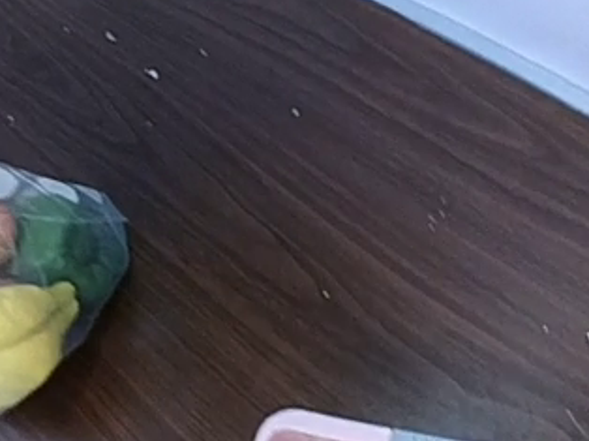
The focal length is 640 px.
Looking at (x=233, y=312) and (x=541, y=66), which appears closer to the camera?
(x=233, y=312)

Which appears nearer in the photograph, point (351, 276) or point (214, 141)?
point (351, 276)

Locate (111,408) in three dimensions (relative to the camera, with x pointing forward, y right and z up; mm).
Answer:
(412, -125, -129)

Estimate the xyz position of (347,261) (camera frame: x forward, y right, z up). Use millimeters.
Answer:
(438, 37, -28)

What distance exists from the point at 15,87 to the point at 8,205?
0.271 m

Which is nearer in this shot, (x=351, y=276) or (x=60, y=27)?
(x=351, y=276)

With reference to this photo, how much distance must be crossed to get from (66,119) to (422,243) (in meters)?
0.322

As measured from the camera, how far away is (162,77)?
1.763ft

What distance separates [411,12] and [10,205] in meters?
0.375

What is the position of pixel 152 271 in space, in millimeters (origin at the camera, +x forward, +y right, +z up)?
(455, -103, -37)

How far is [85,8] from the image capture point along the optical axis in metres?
0.598

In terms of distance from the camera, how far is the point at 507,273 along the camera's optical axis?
1.371 ft

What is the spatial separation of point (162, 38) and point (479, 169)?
1.011ft

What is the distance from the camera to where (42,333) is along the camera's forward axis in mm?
357

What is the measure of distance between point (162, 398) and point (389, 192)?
216mm

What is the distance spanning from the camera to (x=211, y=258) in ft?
1.488

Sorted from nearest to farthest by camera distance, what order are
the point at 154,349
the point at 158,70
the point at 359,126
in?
the point at 154,349, the point at 359,126, the point at 158,70

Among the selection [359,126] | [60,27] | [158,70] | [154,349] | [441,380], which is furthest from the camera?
[60,27]

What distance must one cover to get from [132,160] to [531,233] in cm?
31.2

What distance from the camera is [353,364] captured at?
15.96 inches

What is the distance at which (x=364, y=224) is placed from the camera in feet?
1.475

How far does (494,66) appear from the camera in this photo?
0.498 metres

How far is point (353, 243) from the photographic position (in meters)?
0.444
